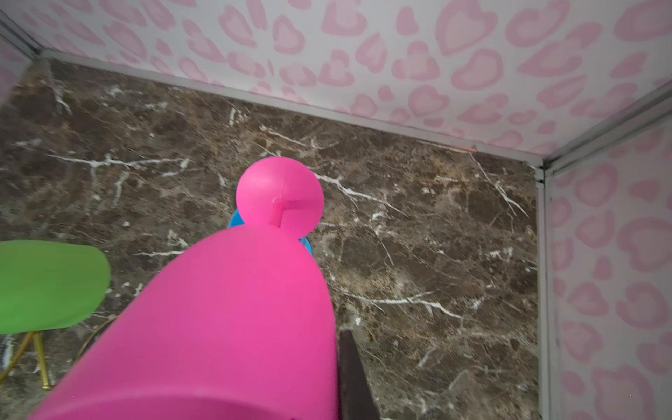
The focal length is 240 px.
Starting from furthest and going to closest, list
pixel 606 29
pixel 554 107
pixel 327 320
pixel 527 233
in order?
pixel 527 233, pixel 554 107, pixel 606 29, pixel 327 320

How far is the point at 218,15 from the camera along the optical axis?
15.12 inches

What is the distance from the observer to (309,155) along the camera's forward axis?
0.47m

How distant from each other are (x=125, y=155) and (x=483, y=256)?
0.70 m

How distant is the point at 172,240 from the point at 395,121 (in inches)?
19.14

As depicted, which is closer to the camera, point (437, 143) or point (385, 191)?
point (385, 191)

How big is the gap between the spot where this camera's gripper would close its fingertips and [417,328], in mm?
346

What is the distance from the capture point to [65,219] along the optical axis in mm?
427

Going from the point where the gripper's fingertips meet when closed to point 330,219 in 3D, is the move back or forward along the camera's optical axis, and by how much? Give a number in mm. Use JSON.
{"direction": "forward", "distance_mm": 338}

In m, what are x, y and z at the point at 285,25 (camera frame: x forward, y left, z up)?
(0.373, 0.078, 0.276)

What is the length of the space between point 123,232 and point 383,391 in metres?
0.51

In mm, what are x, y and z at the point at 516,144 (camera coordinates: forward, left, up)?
(483, -374, 129)

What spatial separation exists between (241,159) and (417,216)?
354 millimetres

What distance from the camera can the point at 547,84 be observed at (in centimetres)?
35.7

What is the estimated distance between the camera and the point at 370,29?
1.143 feet

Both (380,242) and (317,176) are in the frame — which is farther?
(317,176)

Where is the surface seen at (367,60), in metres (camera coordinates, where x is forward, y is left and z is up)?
(0.393, -0.056, 0.237)

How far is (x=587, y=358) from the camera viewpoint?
0.38 m

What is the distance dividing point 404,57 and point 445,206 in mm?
251

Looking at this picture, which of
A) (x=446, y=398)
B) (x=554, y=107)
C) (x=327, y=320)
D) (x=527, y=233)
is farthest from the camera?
(x=527, y=233)

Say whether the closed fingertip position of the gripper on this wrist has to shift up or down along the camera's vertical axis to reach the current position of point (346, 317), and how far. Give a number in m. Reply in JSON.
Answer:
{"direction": "down", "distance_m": 0.114}

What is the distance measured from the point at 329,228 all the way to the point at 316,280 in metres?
0.34

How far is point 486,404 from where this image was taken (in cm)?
35.7

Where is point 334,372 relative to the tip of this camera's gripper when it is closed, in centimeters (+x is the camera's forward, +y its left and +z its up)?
(-2.5, -0.1, 0.6)

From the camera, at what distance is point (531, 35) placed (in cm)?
30.7

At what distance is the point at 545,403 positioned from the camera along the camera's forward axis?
0.36 metres

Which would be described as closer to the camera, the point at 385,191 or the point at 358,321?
the point at 358,321
